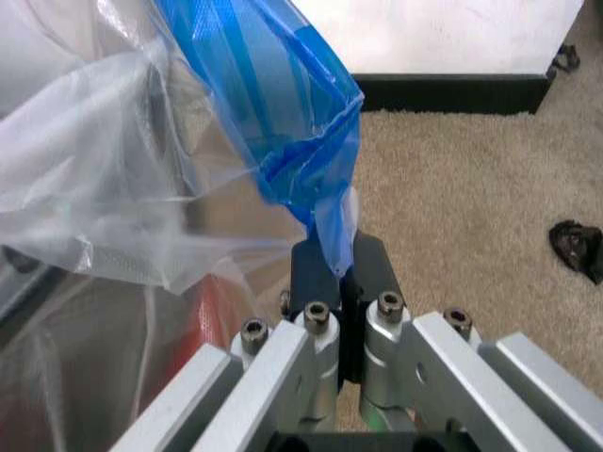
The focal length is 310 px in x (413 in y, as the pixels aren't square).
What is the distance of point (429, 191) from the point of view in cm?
41.7

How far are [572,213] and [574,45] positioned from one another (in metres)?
0.313

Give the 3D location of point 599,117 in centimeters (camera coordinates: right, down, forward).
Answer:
(46.7, -13.0, 46.8)

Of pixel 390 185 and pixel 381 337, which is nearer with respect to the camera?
pixel 381 337

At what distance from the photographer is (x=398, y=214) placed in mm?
404

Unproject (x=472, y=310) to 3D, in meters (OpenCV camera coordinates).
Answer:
(0.195, 0.068, 0.340)

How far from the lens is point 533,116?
473 millimetres

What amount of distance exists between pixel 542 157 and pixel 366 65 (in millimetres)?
271

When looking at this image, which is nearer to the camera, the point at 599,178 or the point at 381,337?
the point at 381,337

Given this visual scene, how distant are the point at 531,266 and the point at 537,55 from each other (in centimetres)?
23.1

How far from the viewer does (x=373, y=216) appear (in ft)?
1.327

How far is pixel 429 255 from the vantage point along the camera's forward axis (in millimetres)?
375

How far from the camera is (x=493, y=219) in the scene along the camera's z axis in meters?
0.392

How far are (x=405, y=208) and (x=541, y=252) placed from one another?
163 millimetres

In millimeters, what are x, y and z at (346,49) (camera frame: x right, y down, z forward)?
(68, -189, 427)

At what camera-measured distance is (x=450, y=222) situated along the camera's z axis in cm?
39.4

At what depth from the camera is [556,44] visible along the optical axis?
1.354 ft

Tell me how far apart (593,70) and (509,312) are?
0.425m

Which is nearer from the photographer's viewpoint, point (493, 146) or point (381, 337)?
point (381, 337)

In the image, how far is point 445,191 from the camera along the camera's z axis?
416mm

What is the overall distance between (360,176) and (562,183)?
0.901 feet
